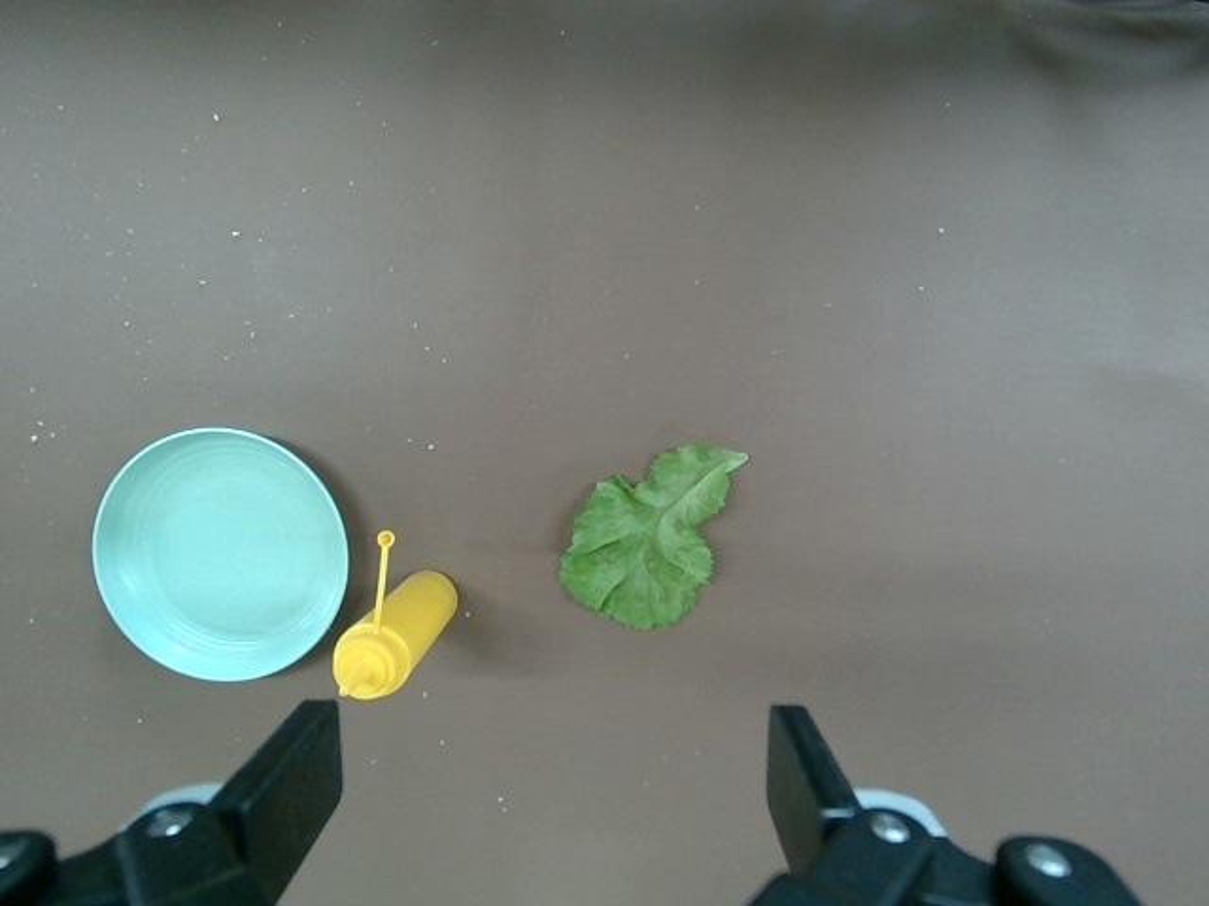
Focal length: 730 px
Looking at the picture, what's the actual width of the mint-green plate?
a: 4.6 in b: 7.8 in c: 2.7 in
b
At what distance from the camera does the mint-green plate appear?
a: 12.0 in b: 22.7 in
b
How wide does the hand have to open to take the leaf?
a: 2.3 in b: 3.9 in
b
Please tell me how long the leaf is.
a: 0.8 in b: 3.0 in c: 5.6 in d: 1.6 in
c
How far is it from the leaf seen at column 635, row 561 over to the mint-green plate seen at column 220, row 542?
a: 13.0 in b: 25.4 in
a
